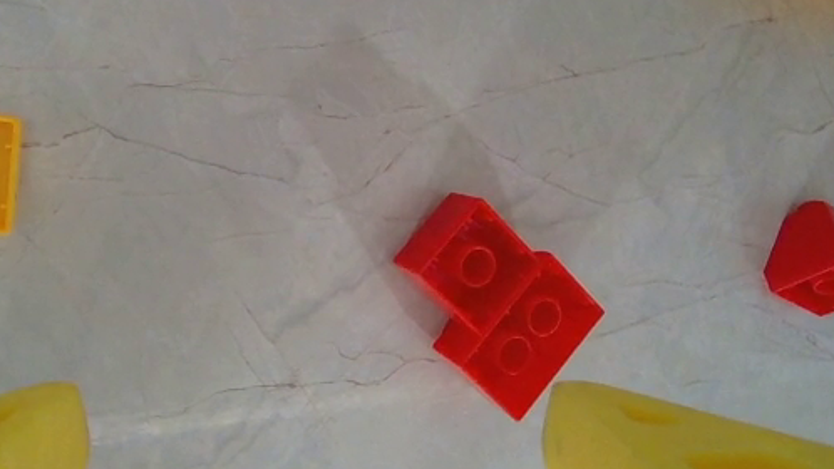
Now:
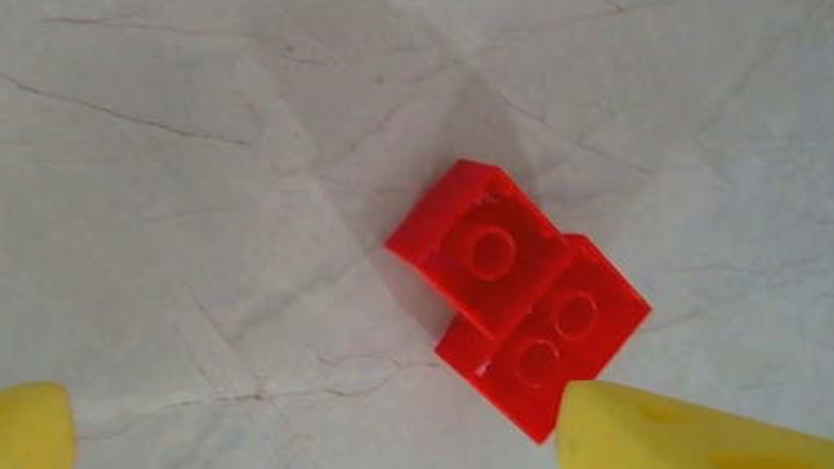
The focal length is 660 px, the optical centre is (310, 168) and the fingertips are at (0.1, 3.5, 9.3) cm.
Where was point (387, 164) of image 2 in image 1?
[394, 197]
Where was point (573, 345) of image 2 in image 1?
[542, 341]
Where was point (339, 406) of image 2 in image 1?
[356, 393]
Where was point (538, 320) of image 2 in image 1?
[514, 320]
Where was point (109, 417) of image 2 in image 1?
[174, 400]
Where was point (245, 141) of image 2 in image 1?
[284, 178]
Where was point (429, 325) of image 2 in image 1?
[428, 327]
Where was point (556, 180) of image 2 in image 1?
[528, 209]
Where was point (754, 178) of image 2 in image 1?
[687, 208]
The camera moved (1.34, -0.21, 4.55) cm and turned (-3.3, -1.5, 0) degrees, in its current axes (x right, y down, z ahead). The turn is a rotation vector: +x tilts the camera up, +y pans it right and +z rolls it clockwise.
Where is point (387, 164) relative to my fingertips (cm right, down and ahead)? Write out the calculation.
Same point in image 1: (394, 197)
Lens distortion: small
Corrected for the turn = (394, 197) rotated by (3.3, 1.5, 0) degrees = (412, 159)
Disparity in x = 412 − 387 = 25 px
Pixels from centre = 412 − 310 = 102 px
Depth = (focal length × move right − pixels from centre × move ahead) ÷ disparity = (660 × 1.34 − 102 × 4.55) ÷ 25 = (884.4 − 464.1) ÷ 25 = 420.3 ÷ 25 = 16.8 cm
Right of the camera = (x − centre x) × depth ÷ focal length = (387 − 310) × 16.8 ÷ 660 = 2.0 cm
Down from the camera = (y − centre y) × depth ÷ focal length = (164 − 168) × 16.8 ÷ 660 = -0.1 cm
From the fingertips = (right, down, depth) − fingertips = (2.0, -0.1, 16.8) − (0.1, 3.5, 9.3) = (1.9, -3.6, 7.5) cm
Between the fingers? no
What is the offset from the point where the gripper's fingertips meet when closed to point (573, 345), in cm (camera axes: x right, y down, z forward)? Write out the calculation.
Same point in image 1: (542, 341)
Lens distortion: small
Corrected for the turn = (542, 341) rotated by (3.3, 1.5, 0) degrees = (558, 302)
Disparity in y = 302 − 345 = -43 px
Pixels from centre = 302 − 168 = 134 px
Depth = (focal length × move down − pixels from centre × move ahead) ÷ disparity = (660 × (-0.21) − 134 × 4.55) ÷ (-43) = (-138.6 − 609.7) ÷ (-43) = -748.3 ÷ (-43) = 17.4 cm
Right of the camera = (x − centre x) × depth ÷ focal length = (573 − 310) × 17.4 ÷ 660 = 6.9 cm
Down from the camera = (y − centre y) × depth ÷ focal length = (345 − 168) × 17.4 ÷ 660 = 4.7 cm
From the fingertips = (right, down, depth) − fingertips = (6.9, 4.7, 17.4) − (0.1, 3.5, 9.3) = (6.8, 1.2, 8.1) cm
Between the fingers? no
